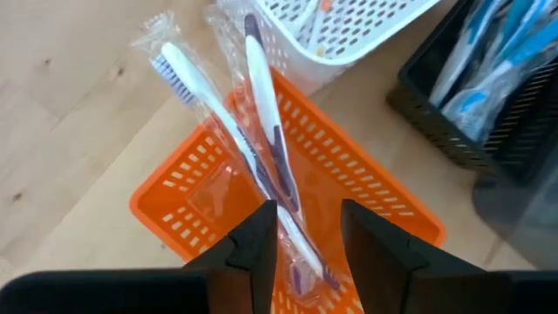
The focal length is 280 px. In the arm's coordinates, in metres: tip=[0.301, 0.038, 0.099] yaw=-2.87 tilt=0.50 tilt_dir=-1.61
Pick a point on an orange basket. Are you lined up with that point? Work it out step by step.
Orange basket: pixel (366, 178)
Going straight down, the gripper lands at: (280, 204)
Gap right in the picture ≈ 0.056 m
Gap up in the picture ≈ 0.015 m
Picture right, in the arm's axes = (cos(yaw), sin(yaw)) = (cos(-2.87), sin(-2.87)) = (-0.963, -0.268)
Picture up, in the arm's axes = (-sin(yaw), cos(yaw)) = (0.268, -0.963)
Move = gap right × picture right + gap up × picture up = 0.056 × (-0.963, -0.268) + 0.015 × (0.268, -0.963) = (-0.050, -0.029) m
Target = tip + move = (0.301, 0.038) + (-0.050, -0.029) = (0.251, 0.009) m
Distance to move = √((-0.050)² + (-0.029)²) = 0.058 m
Lined up (within 0.02 m)? 0.058 ≥ 0.02, so no
